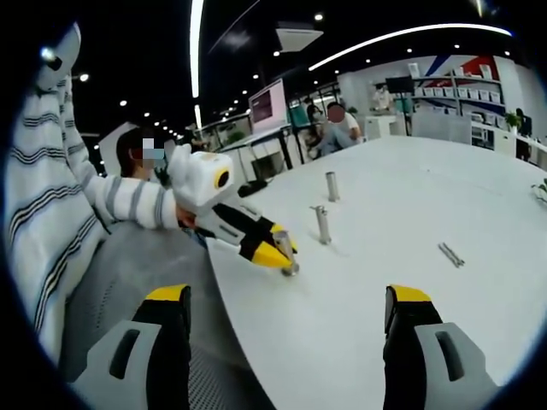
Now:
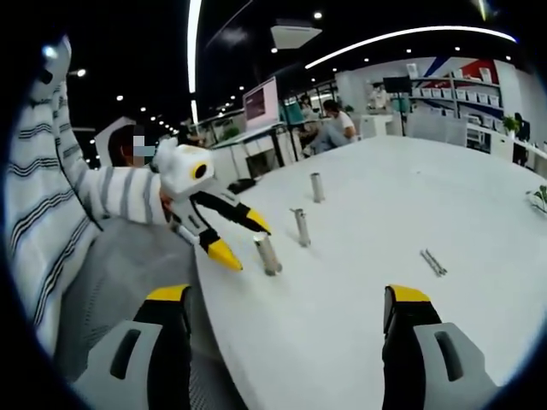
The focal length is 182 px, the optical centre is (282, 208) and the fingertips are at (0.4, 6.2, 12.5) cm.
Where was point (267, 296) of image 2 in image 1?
[285, 297]
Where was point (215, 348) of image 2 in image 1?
[239, 354]
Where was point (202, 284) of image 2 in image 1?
[219, 287]
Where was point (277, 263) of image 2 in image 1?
[294, 263]
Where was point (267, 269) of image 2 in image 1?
[284, 269]
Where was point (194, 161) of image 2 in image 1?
[216, 169]
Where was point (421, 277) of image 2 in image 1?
[439, 269]
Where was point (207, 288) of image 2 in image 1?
[225, 291]
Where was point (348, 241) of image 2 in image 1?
[367, 238]
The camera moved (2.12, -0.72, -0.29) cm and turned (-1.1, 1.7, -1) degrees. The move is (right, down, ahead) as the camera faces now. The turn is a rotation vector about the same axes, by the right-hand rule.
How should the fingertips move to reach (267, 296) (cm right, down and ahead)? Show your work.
Same point in image 1: (285, 297)
Lens distortion: too large to triangulate
Depth by eye ≈ 21.3 cm
Right of the camera ≈ -2.0 cm
Down from the camera ≈ 11.3 cm
From the fingertips = (right, down, depth) - fingertips = (-2.0, 11.3, 21.3) - (0.4, 6.2, 12.5) = (-2.4, 5.1, 8.8) cm
Would closing now pinch that exact spot? no
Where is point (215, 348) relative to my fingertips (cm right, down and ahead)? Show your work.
Same point in image 1: (239, 354)
Lens distortion: too large to triangulate
Depth by eye ≈ 16.3 cm
Right of the camera ≈ -8.2 cm
Down from the camera ≈ 17.3 cm
From the fingertips = (right, down, depth) - fingertips = (-8.2, 17.3, 16.3) - (0.4, 6.2, 12.5) = (-8.6, 11.1, 3.8) cm
Would closing now pinch that exact spot? no
